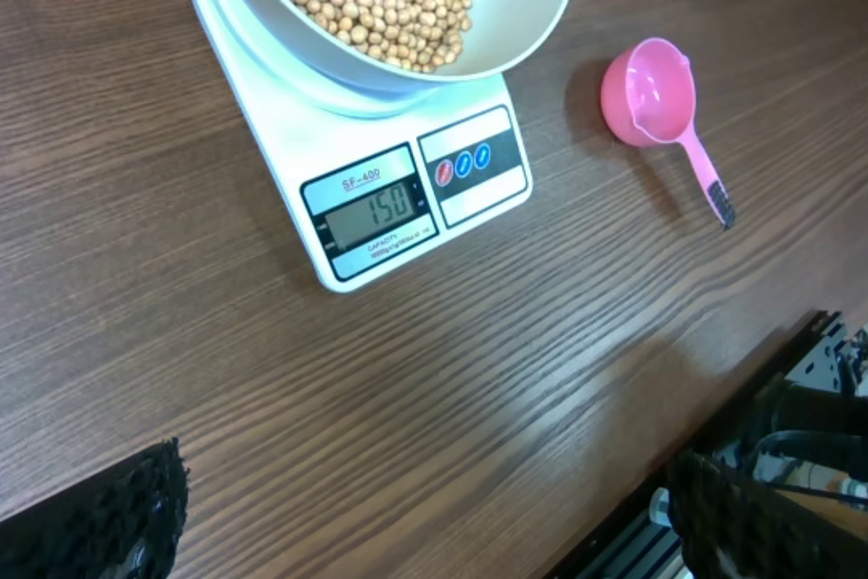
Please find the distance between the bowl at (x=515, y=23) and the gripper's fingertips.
22.3 centimeters
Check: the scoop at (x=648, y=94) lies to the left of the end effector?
No
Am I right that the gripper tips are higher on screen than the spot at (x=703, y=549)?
Yes
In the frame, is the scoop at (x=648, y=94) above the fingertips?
Yes
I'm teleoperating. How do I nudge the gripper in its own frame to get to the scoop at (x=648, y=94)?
Right 15.6 centimeters / up 3.4 centimeters / forward 34.5 centimeters
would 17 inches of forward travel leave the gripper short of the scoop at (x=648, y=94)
No
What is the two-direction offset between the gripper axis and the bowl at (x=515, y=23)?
Right 3.6 centimeters / up 7.8 centimeters
